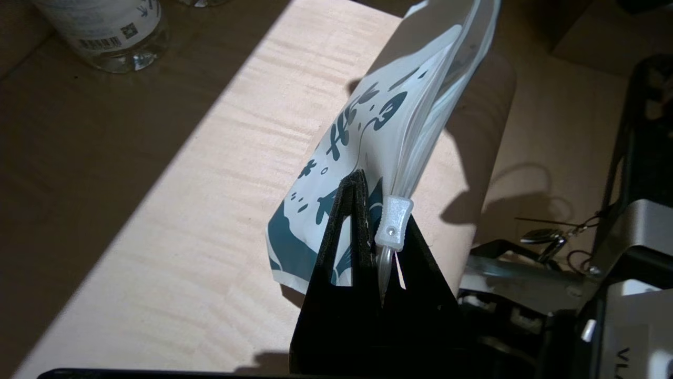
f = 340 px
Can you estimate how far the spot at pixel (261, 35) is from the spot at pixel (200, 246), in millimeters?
approximately 176 millimeters
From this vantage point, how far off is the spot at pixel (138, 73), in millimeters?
approximately 254 millimeters
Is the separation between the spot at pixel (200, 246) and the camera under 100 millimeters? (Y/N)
N
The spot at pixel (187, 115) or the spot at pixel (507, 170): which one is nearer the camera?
the spot at pixel (187, 115)
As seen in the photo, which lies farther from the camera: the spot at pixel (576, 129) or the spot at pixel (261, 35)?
the spot at pixel (576, 129)
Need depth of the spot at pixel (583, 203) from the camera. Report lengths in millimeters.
approximately 1096 millimeters
